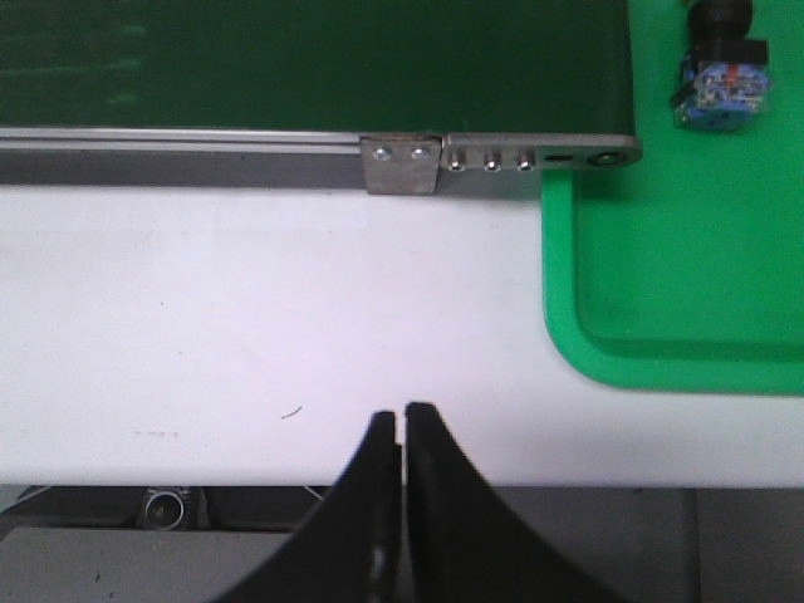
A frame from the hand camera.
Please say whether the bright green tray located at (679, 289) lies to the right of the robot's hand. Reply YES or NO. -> YES.
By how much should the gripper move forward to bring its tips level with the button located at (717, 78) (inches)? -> 8.1 inches.
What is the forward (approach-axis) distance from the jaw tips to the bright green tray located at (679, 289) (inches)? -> 7.2 inches.
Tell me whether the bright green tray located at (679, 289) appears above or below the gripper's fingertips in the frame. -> Above.
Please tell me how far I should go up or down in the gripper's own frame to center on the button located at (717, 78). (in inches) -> Up by 2.4 inches.
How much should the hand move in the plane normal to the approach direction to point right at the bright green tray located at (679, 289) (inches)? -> Right by 5.3 inches, down by 1.4 inches.
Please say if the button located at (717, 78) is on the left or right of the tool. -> Right.
